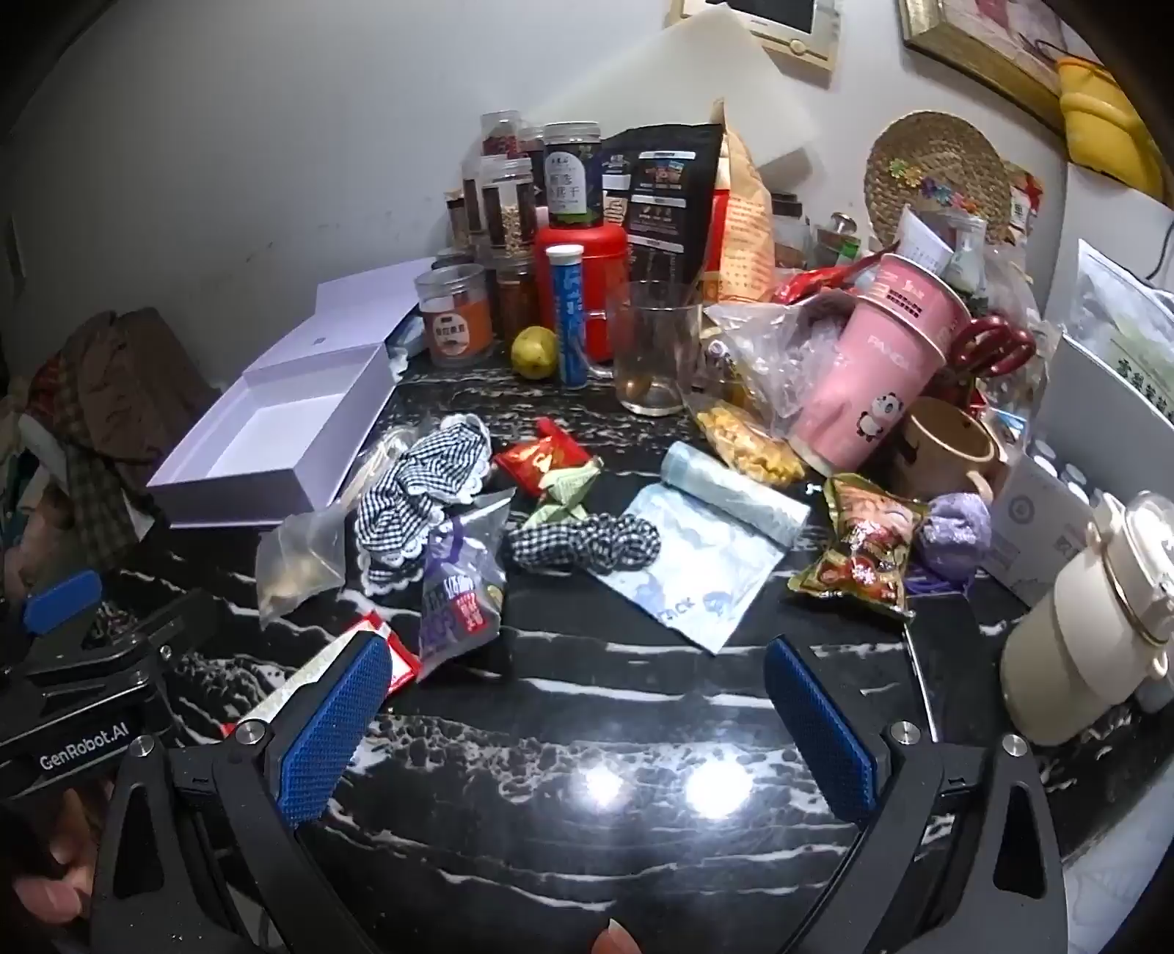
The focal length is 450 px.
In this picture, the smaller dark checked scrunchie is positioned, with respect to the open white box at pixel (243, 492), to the right.
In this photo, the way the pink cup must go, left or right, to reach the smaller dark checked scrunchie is left.
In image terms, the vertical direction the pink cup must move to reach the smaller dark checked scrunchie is down.
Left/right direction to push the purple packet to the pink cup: right.
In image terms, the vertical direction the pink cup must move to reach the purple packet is down.
